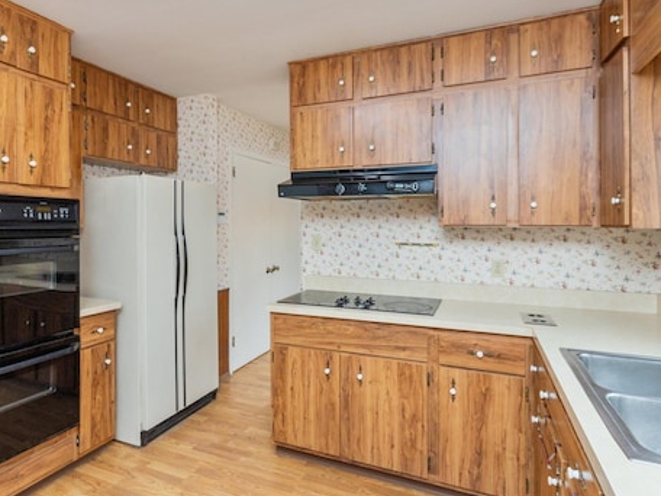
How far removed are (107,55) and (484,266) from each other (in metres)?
2.72

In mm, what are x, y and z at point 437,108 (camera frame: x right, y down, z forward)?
(594, -801, 2538)

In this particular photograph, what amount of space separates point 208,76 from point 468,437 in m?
2.79

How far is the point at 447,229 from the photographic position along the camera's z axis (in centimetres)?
285

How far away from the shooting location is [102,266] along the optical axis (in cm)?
272

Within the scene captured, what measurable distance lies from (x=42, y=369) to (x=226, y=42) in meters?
2.07

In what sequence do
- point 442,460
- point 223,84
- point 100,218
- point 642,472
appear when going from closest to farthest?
point 642,472 → point 442,460 → point 100,218 → point 223,84

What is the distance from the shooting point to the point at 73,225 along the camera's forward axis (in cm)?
224

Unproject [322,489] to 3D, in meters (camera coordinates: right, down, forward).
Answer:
(-0.05, 1.28, 2.32)

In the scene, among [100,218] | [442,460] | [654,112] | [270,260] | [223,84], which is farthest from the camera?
[270,260]

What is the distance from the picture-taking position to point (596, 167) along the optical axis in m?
2.32

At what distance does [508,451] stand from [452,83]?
1929mm

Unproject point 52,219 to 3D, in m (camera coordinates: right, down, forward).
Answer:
(-1.45, -0.15, 2.11)

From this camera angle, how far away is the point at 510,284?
8.93ft

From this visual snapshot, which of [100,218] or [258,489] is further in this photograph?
[100,218]

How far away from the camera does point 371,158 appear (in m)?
2.66

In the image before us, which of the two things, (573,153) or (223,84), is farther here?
(223,84)

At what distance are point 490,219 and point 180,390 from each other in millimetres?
2305

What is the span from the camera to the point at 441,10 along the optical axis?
225 cm

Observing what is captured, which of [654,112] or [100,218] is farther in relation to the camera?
[100,218]

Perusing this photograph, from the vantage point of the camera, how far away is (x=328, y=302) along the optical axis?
2662mm

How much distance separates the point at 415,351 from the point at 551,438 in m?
0.77

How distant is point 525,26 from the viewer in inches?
94.5
